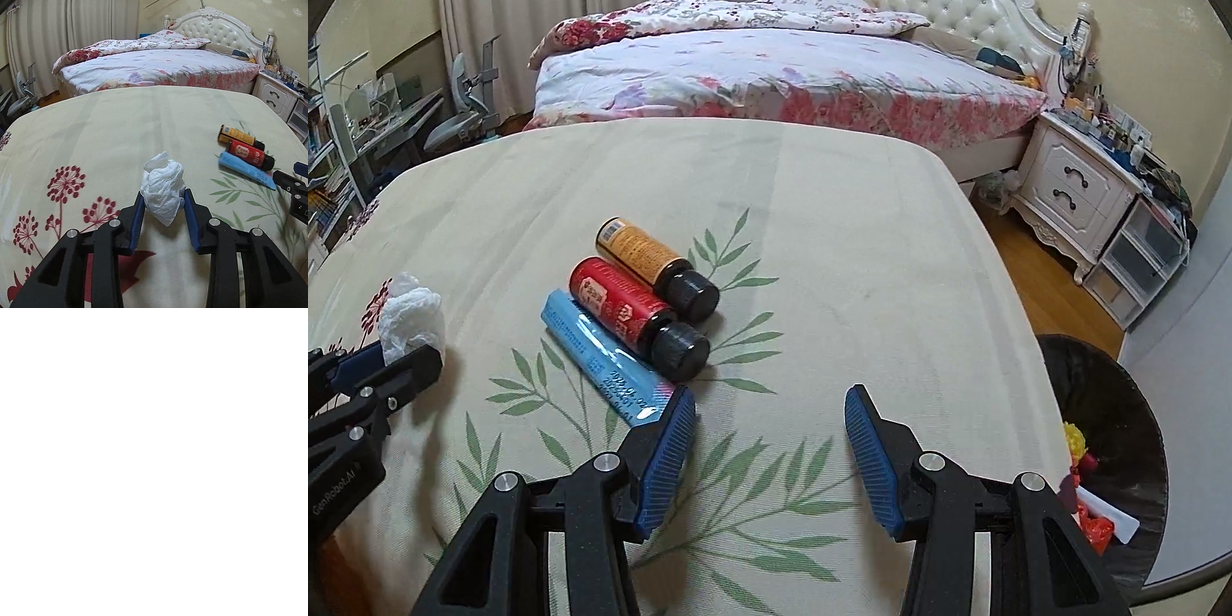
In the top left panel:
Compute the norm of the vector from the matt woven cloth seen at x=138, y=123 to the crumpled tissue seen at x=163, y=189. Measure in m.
0.146

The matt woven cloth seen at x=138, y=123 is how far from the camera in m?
0.219

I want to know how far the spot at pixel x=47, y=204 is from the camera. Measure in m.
0.127

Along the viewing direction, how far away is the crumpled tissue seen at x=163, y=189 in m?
0.095

